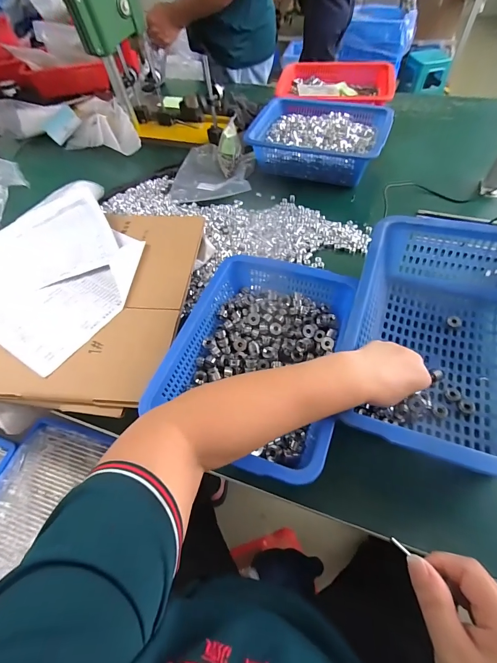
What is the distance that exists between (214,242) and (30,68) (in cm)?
103.9

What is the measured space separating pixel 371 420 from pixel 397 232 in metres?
0.33

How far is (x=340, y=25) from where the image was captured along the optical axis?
1599mm

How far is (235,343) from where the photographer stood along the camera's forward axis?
496 mm

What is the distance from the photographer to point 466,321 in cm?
53.3

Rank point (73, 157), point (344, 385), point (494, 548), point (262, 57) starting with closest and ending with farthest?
point (344, 385), point (494, 548), point (73, 157), point (262, 57)

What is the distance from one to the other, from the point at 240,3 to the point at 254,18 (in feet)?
0.21

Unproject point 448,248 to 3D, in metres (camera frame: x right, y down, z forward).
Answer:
(0.318, -0.132, 0.517)

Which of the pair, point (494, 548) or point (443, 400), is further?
point (443, 400)

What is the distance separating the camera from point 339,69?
3.199 feet

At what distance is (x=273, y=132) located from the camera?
82.1cm

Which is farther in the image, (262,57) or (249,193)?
(262,57)

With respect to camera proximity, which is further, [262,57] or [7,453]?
[262,57]

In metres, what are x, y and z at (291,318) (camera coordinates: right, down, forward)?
(0.068, -0.021, 0.513)

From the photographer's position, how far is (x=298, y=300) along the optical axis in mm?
511

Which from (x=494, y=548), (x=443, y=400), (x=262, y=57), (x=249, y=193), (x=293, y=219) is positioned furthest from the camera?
(x=262, y=57)

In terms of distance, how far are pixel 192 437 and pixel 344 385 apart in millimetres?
161

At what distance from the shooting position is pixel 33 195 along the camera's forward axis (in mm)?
858

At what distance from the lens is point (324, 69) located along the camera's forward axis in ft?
3.21

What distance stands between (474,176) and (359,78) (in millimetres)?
480

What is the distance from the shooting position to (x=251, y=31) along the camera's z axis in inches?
40.91

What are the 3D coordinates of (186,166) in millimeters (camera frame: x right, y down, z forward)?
(-160, -424, 835)

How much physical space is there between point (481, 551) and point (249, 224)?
645 mm
